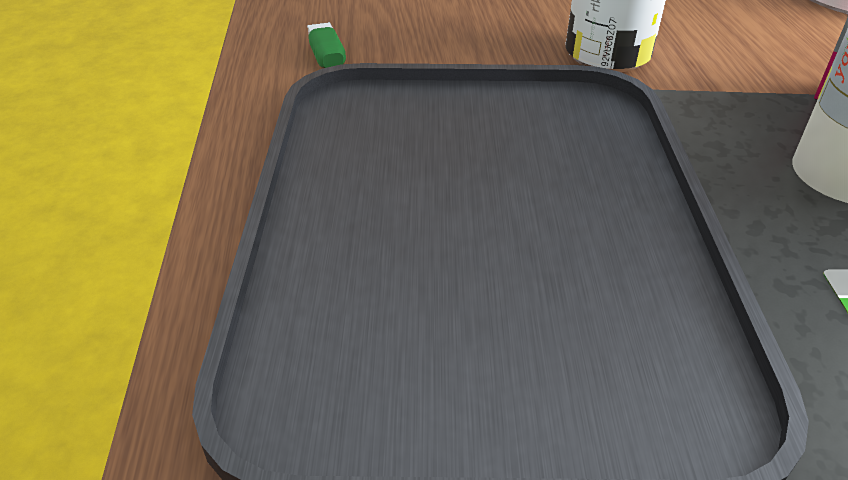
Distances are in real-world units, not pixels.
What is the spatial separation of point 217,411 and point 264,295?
63 mm

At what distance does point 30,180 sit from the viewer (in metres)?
1.389

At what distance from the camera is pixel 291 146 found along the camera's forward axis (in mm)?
409

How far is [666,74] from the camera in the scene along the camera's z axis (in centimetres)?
48.8

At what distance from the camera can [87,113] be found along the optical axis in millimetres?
1579

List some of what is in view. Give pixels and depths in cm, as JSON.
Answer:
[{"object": "tray", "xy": [488, 292], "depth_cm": 32.1}]

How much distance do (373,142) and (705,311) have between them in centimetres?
20.4

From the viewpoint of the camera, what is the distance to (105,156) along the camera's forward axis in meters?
1.453

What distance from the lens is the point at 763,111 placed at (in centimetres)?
44.7

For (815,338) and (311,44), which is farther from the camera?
(311,44)

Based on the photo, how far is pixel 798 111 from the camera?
1.467 ft

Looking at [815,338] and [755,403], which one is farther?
[815,338]

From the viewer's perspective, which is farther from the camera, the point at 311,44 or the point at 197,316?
the point at 311,44

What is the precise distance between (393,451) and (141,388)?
108 millimetres

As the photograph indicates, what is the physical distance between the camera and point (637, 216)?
14.26 inches

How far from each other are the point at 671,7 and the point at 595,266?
0.335m

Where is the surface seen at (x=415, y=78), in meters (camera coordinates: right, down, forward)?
(-0.006, -0.107, 0.468)

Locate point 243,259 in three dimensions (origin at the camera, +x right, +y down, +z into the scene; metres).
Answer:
(-0.083, 0.009, 0.324)
